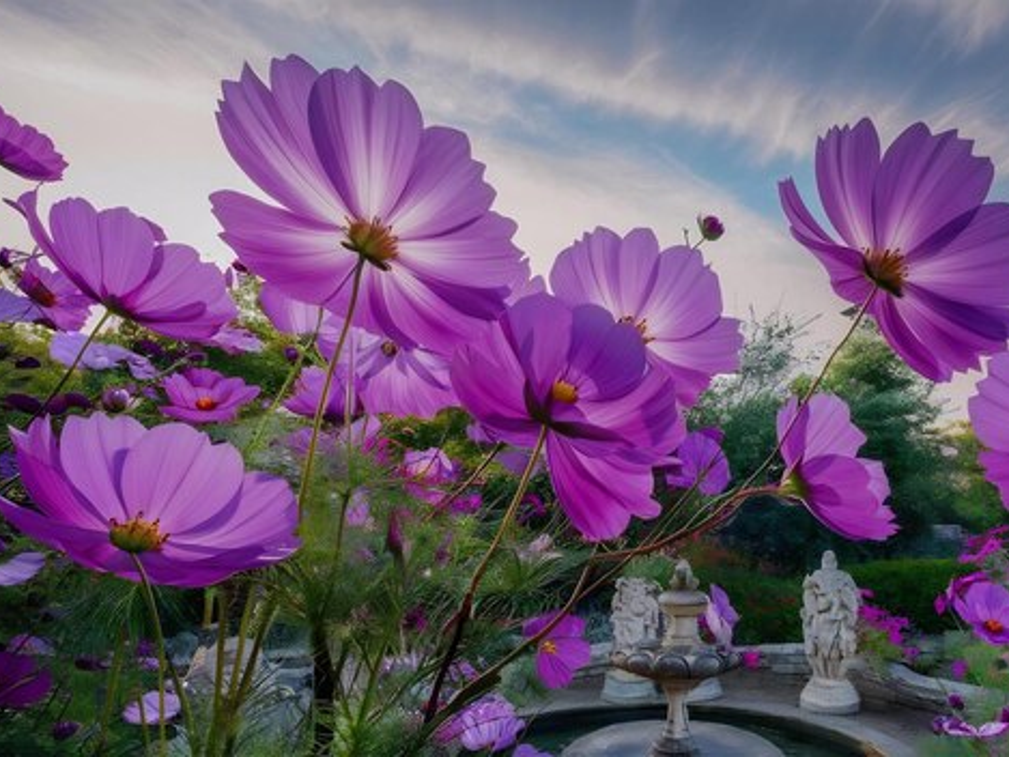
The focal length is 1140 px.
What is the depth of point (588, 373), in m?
0.265
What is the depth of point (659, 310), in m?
0.362
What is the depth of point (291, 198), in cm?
27.1
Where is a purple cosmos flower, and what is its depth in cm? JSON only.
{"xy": [149, 502], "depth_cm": 25.1}
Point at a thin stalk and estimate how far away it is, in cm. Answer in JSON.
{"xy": [480, 575], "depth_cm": 27.1}
